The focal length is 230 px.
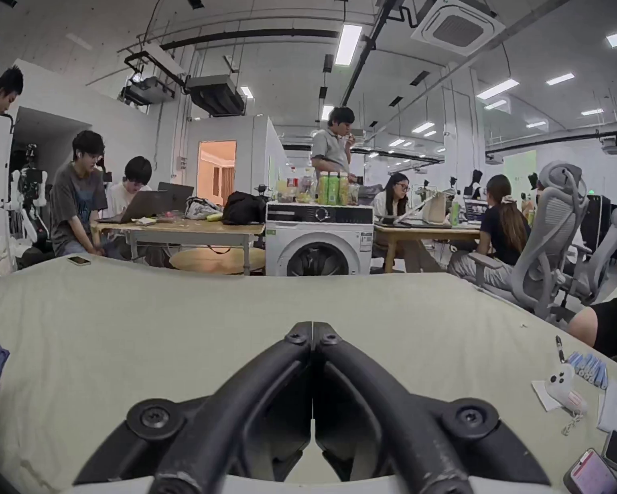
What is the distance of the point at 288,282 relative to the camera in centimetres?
86.0

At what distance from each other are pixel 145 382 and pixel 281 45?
681.7cm

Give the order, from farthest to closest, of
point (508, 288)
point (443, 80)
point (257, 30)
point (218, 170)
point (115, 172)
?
point (218, 170), point (443, 80), point (115, 172), point (257, 30), point (508, 288)

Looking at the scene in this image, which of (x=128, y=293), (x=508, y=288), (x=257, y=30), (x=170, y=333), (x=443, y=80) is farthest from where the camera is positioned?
(x=443, y=80)

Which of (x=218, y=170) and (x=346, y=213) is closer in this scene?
(x=346, y=213)

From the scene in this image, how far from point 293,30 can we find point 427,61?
4.48m

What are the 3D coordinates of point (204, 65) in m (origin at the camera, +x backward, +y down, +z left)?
(-4.668, -5.088, 3.028)

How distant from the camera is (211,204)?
1266 millimetres

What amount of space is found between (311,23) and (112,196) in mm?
4766

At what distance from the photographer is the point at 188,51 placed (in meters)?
3.82

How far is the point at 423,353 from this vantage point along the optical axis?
0.42 metres

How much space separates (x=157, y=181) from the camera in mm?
4881

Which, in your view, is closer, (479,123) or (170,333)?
(170,333)

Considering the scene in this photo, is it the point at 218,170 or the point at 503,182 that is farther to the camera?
the point at 218,170

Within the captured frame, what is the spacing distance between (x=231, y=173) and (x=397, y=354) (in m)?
6.48

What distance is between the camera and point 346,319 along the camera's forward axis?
58.4 cm

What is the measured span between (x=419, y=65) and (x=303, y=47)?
342.1 cm

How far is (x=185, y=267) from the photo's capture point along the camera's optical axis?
1.30m

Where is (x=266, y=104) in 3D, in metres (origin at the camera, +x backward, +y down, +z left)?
(-7.020, -5.064, 1.520)

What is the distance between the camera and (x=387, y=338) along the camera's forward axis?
48.5 cm

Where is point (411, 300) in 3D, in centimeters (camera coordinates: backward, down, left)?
(-68.5, 18.0, -33.4)

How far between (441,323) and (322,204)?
0.84 m

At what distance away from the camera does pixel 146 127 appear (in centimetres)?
435.9
